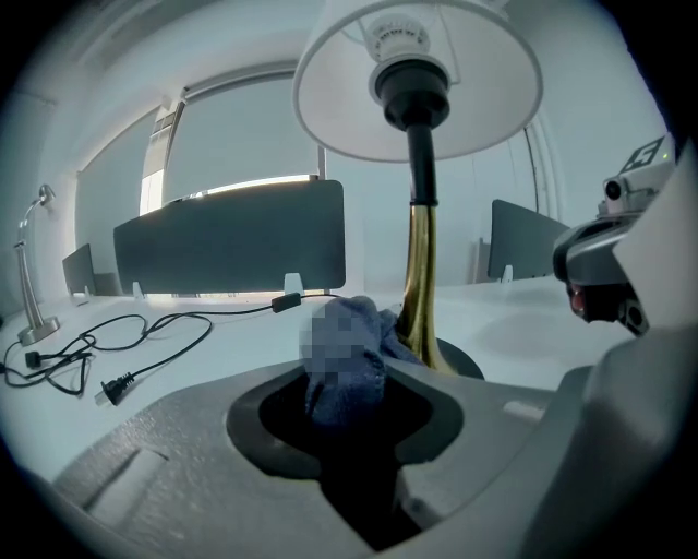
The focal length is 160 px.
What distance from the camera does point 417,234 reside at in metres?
0.095

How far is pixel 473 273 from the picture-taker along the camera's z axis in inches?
21.01

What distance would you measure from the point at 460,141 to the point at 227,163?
2.465ft

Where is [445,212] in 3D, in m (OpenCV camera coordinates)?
(0.322, -0.216, 0.477)

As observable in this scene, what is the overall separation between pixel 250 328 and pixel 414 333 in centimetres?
24.0

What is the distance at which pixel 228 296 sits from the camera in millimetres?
360

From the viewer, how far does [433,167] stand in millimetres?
84

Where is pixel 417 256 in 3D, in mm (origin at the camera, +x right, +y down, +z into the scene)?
(43, -14, 97)

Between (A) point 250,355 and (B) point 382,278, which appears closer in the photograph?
(A) point 250,355

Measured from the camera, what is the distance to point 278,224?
328mm

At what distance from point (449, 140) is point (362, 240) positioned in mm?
330

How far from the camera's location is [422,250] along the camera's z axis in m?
0.095

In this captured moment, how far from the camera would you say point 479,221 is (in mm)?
499

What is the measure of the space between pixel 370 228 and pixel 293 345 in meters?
0.372

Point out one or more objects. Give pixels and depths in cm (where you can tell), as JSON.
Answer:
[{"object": "bunched blue cloth", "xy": [350, 351]}, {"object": "brass stem", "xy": [420, 273], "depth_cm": 9.8}]

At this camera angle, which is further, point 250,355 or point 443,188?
point 443,188

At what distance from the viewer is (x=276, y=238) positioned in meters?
0.334

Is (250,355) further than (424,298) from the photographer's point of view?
Yes
